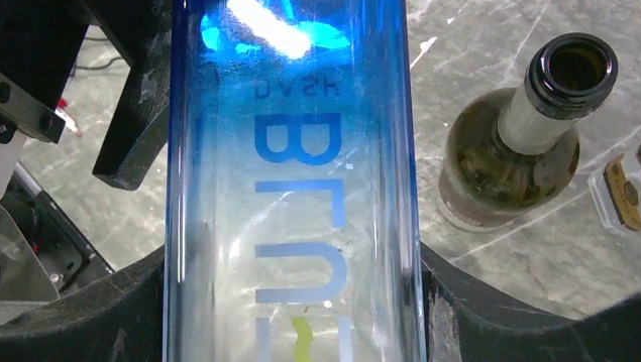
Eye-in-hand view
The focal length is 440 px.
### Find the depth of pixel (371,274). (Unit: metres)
Roughly 0.10 m.

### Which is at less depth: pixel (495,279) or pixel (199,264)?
Pixel (199,264).

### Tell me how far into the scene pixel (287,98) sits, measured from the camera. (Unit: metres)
0.11 m.

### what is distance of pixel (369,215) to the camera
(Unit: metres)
It's 0.11 m away.

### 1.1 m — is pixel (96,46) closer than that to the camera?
yes

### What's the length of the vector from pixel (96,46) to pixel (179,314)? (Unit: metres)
Just about 0.57 m.

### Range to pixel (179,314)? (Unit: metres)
The camera is 0.10 m from pixel (179,314).

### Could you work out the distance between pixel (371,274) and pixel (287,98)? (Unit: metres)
I'd say 0.05 m.

